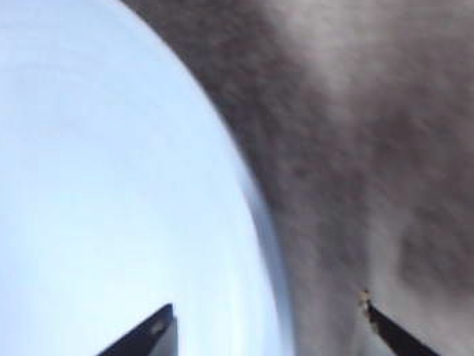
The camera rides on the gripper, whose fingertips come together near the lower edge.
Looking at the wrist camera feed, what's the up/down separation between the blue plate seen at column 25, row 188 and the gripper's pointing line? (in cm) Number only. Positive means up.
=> 0.3
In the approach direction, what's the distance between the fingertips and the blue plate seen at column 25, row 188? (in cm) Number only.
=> 8.5
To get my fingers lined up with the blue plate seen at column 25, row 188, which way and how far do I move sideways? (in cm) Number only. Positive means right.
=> -8.0
